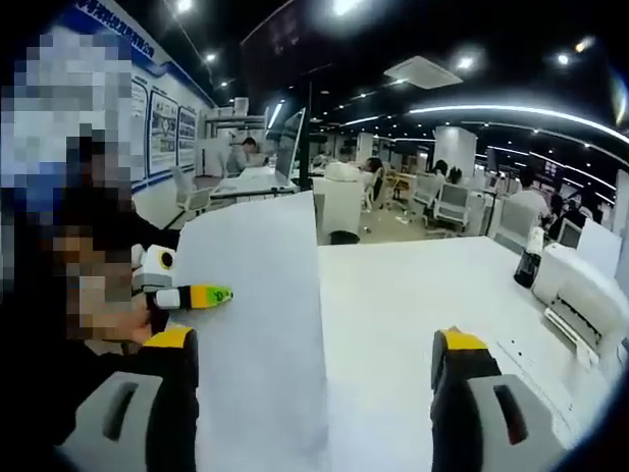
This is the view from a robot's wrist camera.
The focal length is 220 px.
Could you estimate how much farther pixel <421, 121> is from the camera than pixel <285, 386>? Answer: 4.17 meters
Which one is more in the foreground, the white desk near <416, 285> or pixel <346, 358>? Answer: pixel <346, 358>
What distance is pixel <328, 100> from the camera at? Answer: 4.17 meters
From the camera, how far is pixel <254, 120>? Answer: 3.97 meters
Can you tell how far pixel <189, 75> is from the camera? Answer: 2.36 meters
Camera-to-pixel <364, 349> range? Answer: 0.27 meters
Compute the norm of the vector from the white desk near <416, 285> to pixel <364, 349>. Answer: 0.23 meters
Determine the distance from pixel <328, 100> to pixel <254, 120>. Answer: 1.73 meters
